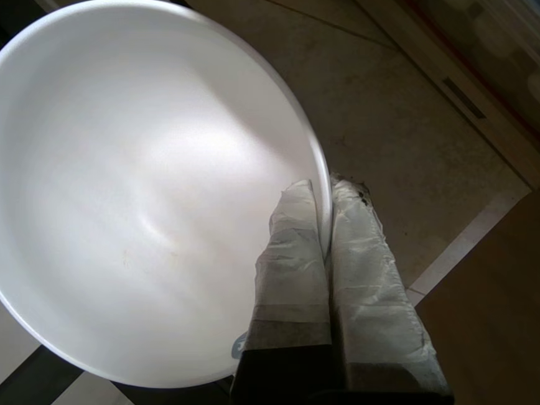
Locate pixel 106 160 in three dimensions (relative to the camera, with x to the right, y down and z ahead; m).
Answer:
(-0.064, -0.017, 0.160)

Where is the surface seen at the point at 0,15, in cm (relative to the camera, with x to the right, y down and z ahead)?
(-28.6, -19.9, 43.9)

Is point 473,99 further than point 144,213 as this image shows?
Yes

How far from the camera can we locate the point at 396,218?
636 mm

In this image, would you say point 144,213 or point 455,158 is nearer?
point 144,213

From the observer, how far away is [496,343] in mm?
388

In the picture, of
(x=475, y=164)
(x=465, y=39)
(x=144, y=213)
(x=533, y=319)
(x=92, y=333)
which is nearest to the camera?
(x=92, y=333)

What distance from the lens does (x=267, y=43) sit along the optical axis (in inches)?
25.01

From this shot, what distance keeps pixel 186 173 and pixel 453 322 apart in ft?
1.46

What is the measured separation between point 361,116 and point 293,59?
13.9 centimetres

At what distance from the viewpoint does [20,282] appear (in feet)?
0.47

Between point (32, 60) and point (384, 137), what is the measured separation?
0.56 metres

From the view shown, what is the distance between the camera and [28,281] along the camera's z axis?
0.14 meters

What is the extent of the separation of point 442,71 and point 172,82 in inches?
18.41

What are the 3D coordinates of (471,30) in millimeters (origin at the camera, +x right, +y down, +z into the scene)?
(226, -193, 437)

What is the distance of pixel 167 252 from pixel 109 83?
0.224ft

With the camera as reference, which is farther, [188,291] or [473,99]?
[473,99]

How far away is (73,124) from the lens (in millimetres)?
149

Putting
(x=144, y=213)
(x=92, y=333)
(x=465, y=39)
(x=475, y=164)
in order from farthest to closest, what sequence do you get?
(x=475, y=164) → (x=465, y=39) → (x=144, y=213) → (x=92, y=333)

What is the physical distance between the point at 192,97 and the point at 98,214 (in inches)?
2.36

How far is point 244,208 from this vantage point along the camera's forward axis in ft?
0.53

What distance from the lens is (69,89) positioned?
14.0 centimetres

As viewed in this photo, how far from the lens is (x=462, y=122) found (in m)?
0.60
